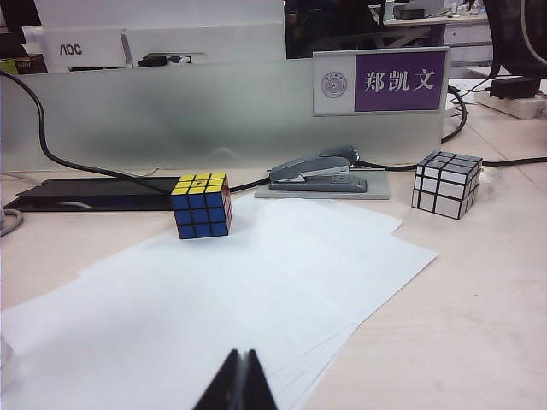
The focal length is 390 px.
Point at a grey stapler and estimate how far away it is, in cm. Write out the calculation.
Position in the image: (323, 171)
Opposite edges: (317, 190), (318, 154)
Size in pixels = sqrt((318 - 317)^2 + (190 - 154)^2) = 36 px
Real size: about 5.0 cm
Depth = focal length * real size / size in pixels = 390 * 5.0 / 36 = 54.2 cm
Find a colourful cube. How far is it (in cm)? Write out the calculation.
Position in the image: (200, 196)
Opposite edges: (198, 174), (204, 237)
Size in pixels = sqrt((204 - 198)^2 + (237 - 174)^2) = 63 px
Real size: about 7.5 cm
Depth = focal length * real size / size in pixels = 390 * 7.5 / 63 = 46.4 cm
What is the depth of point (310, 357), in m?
0.29
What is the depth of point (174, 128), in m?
0.63
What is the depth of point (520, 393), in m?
0.25
